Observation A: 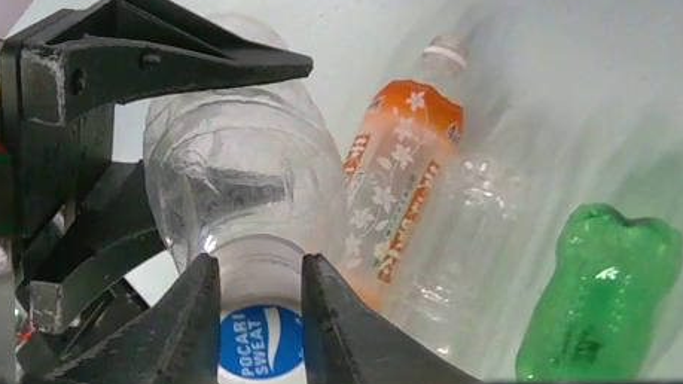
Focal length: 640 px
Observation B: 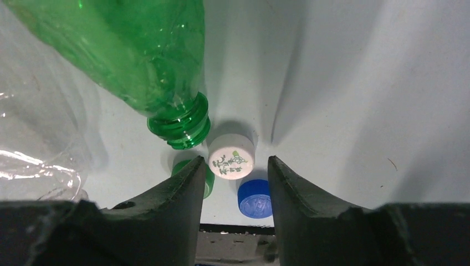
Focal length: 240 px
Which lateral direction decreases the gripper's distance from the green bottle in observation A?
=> right
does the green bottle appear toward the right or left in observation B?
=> left
